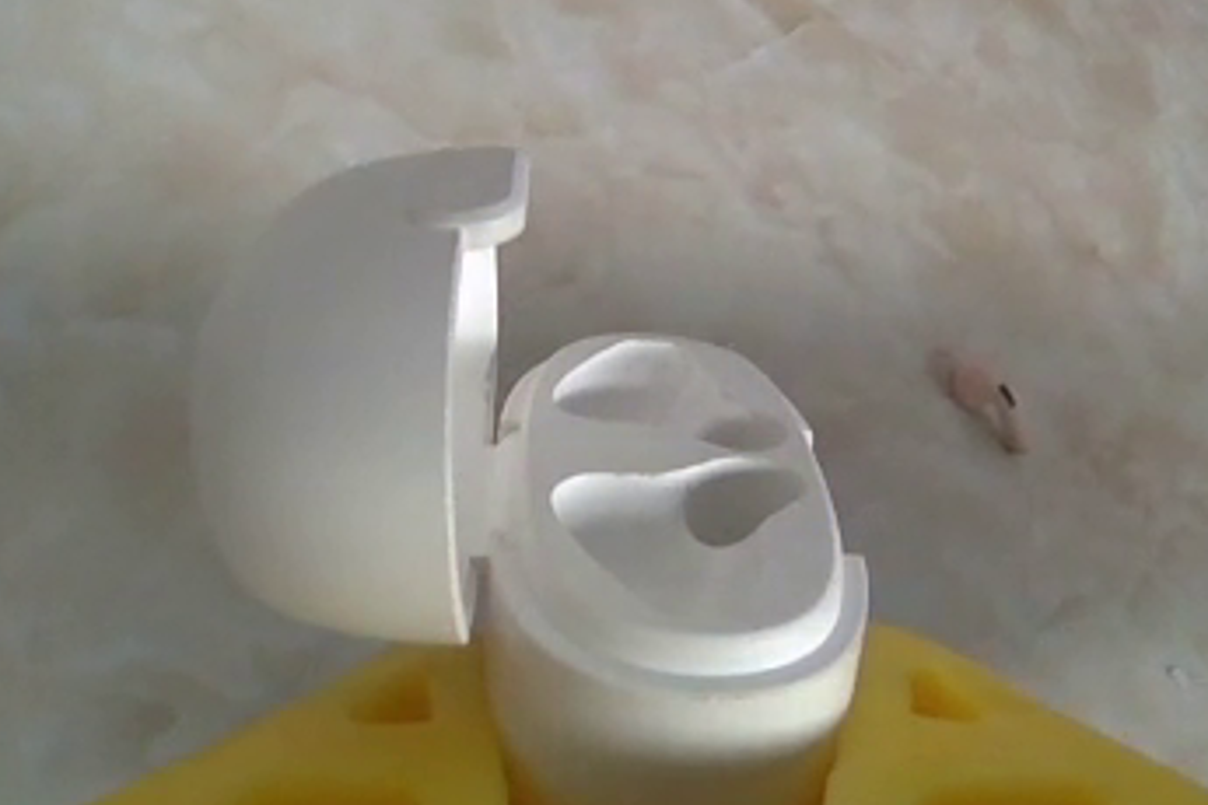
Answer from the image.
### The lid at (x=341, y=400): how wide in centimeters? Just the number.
1.6

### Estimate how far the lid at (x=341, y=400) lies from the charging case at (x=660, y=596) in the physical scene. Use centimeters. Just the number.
1.9

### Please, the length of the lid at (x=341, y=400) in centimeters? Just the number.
2.6

